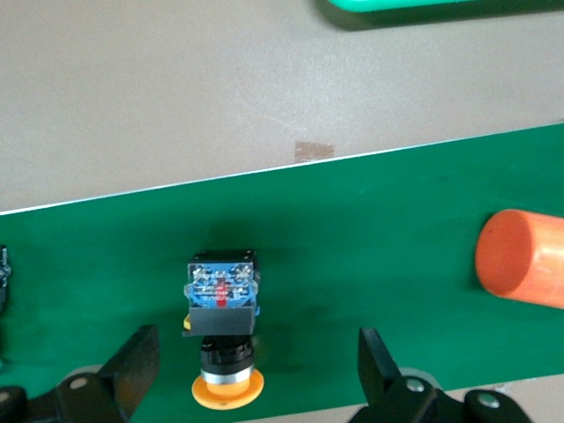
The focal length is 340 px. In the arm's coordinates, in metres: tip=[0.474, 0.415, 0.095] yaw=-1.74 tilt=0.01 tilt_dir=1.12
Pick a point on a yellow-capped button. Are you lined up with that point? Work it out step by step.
Yellow-capped button: pixel (222, 308)
Going straight down, the gripper lands at: (265, 311)
Error right in the picture ≈ -0.016 m
Error up in the picture ≈ 0.021 m
Picture right, in the arm's axes = (cos(yaw), sin(yaw)) = (cos(-1.74), sin(-1.74)) = (-0.168, -0.986)
Picture up, in the arm's axes = (-sin(yaw), cos(yaw)) = (0.986, -0.168)
Move = error right × picture right + error up × picture up = -0.016 × (-0.168, -0.986) + 0.021 × (0.986, -0.168) = (0.023, 0.012) m
Goal = tip + move = (0.474, 0.415) + (0.023, 0.012) = (0.497, 0.427) m
Distance to move = √(0.023² + 0.012²) = 0.026 m
Lined up (within 0.02 m)? 0.026 ≥ 0.02, so no
